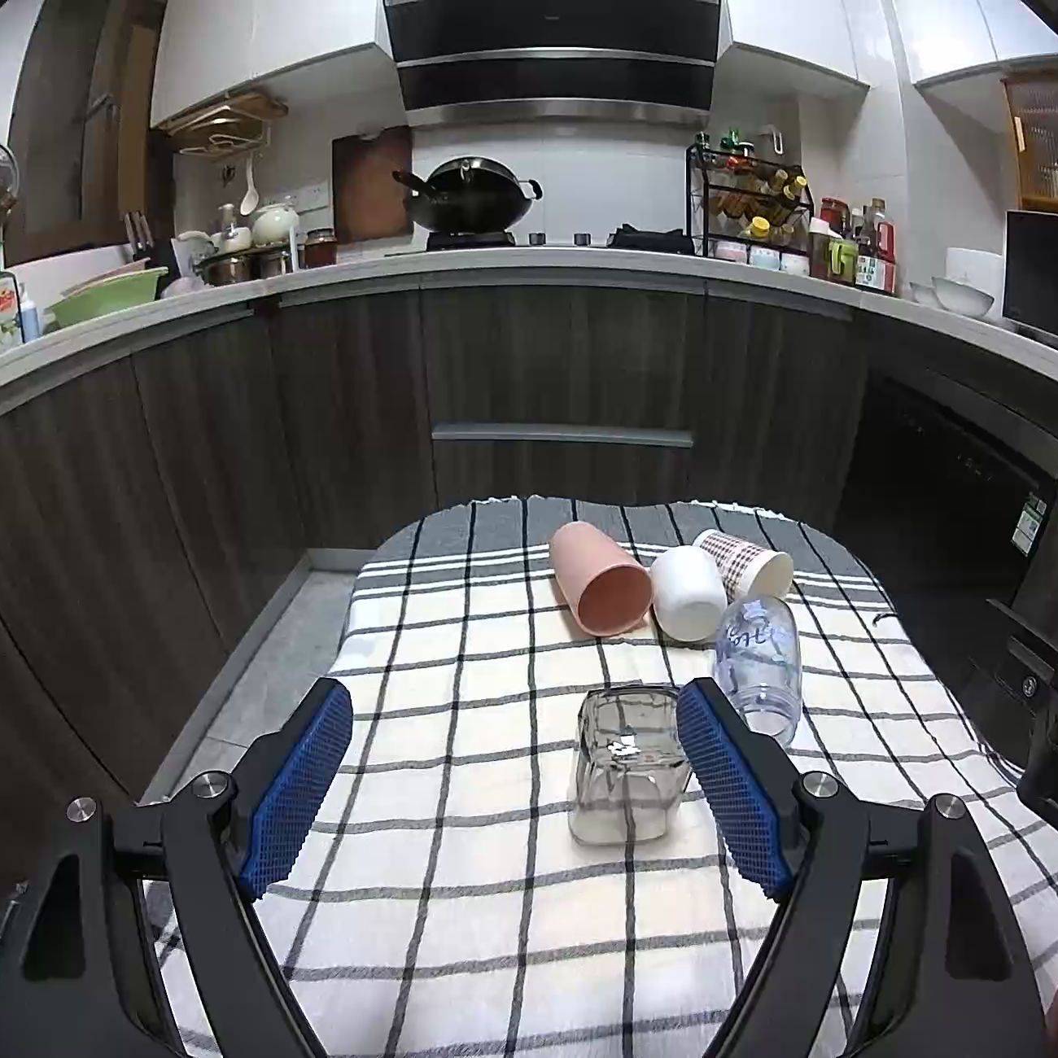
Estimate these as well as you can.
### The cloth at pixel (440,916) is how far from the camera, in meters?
Roughly 0.23m.

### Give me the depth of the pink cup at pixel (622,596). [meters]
Roughly 0.45m.

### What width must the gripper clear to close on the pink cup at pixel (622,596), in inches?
Roughly 3in.

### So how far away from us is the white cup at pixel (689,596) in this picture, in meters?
Roughly 0.40m.

